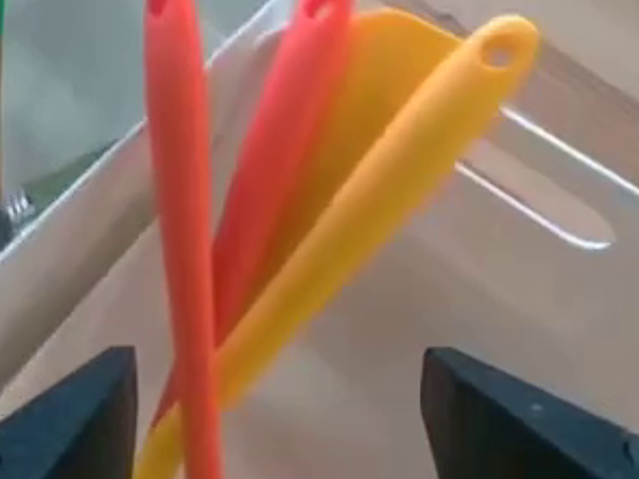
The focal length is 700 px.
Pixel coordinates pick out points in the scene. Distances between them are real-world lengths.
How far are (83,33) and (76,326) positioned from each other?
0.14 meters

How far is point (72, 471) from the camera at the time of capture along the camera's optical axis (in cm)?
6.9

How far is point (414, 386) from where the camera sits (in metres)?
0.23

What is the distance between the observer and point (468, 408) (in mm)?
93

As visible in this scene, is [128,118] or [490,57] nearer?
[490,57]

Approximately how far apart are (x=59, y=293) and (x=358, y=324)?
98 millimetres

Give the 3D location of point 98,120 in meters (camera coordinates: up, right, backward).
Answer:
(0.045, -0.084, -0.259)

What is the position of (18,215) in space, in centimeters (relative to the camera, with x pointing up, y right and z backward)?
(0.8, -10.0, -22.1)

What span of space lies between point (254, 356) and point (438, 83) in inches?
3.02

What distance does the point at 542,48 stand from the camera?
0.27m

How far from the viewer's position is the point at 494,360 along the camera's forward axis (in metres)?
0.23

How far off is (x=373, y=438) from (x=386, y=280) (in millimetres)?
51

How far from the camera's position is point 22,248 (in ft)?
0.54

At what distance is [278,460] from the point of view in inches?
8.62

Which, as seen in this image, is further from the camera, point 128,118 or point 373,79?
point 128,118

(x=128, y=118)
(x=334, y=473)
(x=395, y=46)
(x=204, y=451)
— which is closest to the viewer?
(x=204, y=451)

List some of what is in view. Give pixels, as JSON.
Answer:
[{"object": "orange utensil", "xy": [180, 187]}]

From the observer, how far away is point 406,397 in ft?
0.74
